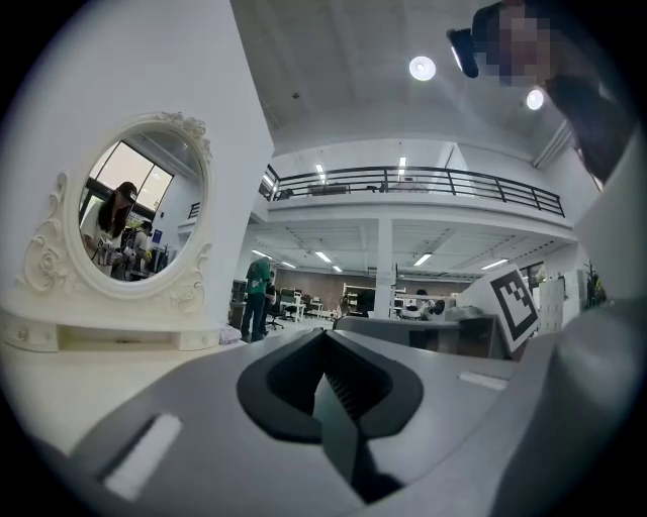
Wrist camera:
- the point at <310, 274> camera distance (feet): 19
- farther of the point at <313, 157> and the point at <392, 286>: point at <313, 157>
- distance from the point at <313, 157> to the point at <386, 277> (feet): 15
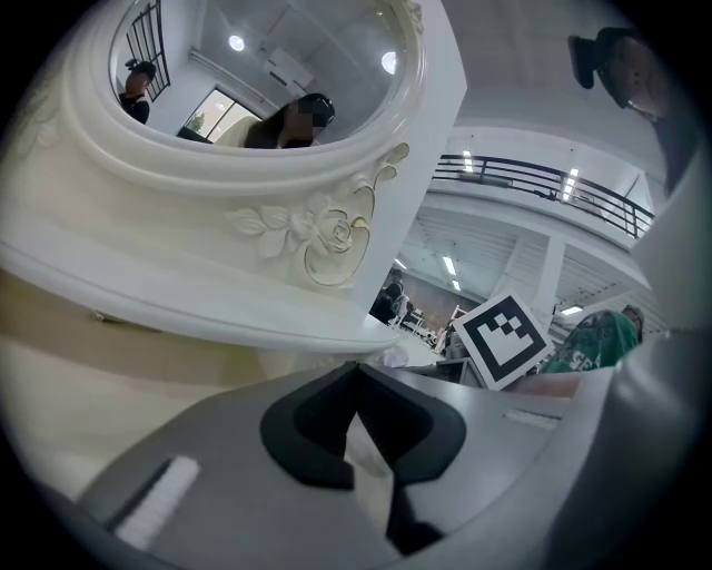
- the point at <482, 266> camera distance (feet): 11
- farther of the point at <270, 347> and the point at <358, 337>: point at <358, 337>
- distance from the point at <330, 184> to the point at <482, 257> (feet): 13
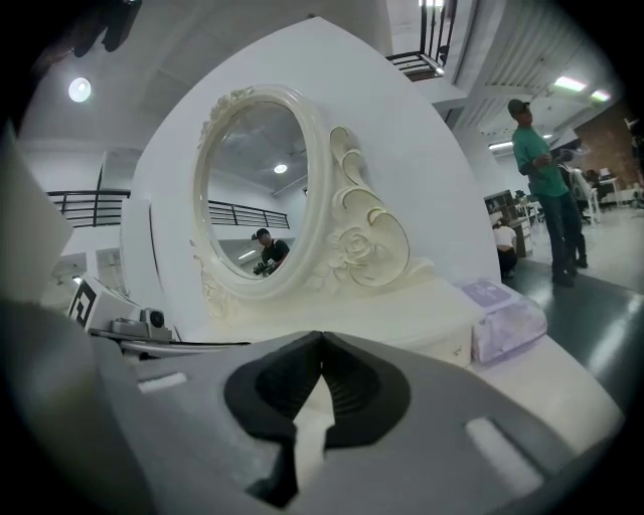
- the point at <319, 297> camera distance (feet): 1
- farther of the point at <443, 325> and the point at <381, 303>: point at <381, 303>
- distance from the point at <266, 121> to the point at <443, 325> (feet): 2
